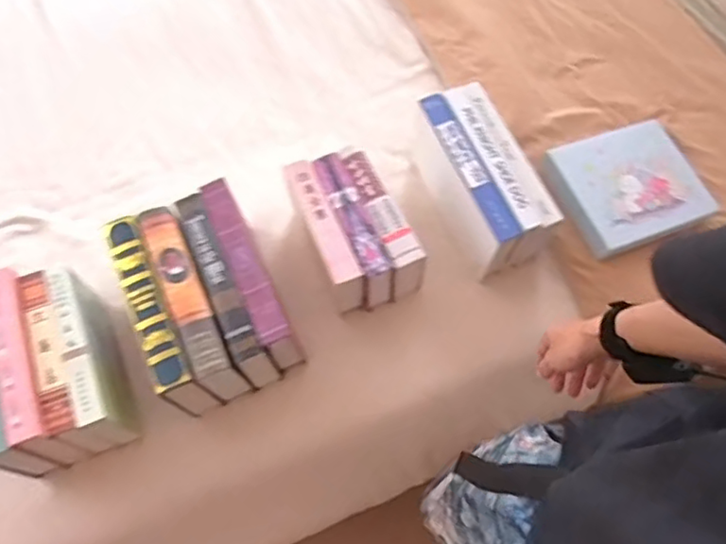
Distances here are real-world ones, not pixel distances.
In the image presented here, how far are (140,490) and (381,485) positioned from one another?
403 mm

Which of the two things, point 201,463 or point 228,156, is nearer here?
point 201,463

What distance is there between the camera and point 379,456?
1069 millimetres

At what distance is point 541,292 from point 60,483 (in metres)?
0.81

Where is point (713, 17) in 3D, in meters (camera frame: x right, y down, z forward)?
(0.722, -0.525, 1.262)

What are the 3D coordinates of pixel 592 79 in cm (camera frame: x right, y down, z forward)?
(44.7, -37.5, 119.4)

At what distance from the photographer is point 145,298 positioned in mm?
839

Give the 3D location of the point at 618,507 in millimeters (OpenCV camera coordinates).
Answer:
(140, 129, 335)

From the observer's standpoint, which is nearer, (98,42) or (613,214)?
(613,214)

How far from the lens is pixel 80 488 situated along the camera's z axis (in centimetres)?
91.0

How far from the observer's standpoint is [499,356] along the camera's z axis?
3.365 feet

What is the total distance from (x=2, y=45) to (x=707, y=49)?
4.662ft

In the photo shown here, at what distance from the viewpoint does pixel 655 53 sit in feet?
3.99

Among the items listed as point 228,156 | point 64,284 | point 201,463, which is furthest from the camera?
point 228,156

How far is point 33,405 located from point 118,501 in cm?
24.1

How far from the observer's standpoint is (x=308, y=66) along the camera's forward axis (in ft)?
3.96

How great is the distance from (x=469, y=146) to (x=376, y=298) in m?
0.29

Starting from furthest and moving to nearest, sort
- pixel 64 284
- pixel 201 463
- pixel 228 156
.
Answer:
1. pixel 228 156
2. pixel 201 463
3. pixel 64 284

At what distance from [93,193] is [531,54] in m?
0.88

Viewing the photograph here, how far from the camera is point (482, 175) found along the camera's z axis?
920 millimetres

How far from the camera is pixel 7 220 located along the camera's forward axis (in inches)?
42.89

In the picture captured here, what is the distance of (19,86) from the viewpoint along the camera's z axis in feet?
3.95
